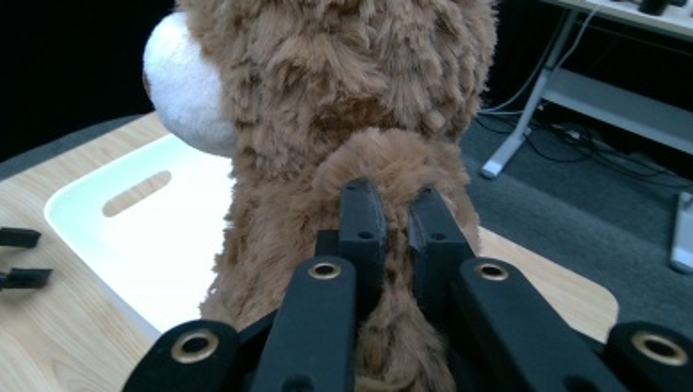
> From the camera, how far is the point at <138, 225> in inches?
18.1
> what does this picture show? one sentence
A black two-fingered gripper is at the arm of a fluffy brown stuffed animal on a wooden table, with a white tray behind it.
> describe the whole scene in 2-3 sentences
A brown plush toy with a white muzzle fills the middle of the view, with black gripper fingers on either side of one of its limbs. Behind it, a white tray with a cutout handle sits on a light wood table, and the tips of another black tool poke in from the left. In the background there's a dark carpeted floor with loose cables and a metal-legged desk.
> Estimate the camera's range to point <8, 343>. [inches]
15.9
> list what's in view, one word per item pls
Plush, gripper, tray, table, desk, cables, floor
